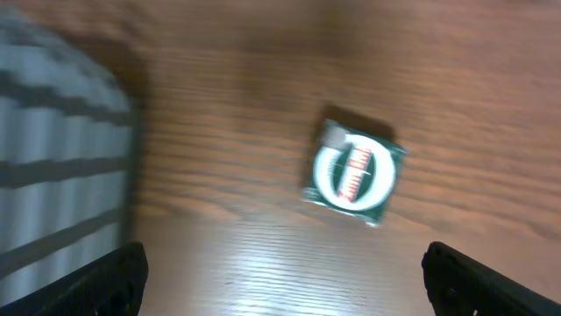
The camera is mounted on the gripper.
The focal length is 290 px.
(1) What's the distance to point x=98, y=129 from the camera position (m)?
Solution: 0.166
(2) What's the distance to point x=407, y=98 from the camera position (m)?
Solution: 0.236
(3) What's the distance to point x=337, y=298 from the camera position (m)?
Solution: 0.240
(4) What's the distance to point x=359, y=284 from the camera position (m)?
Solution: 0.239
(5) What's the distance to point x=498, y=72 from the camera position (m)?
Solution: 0.233
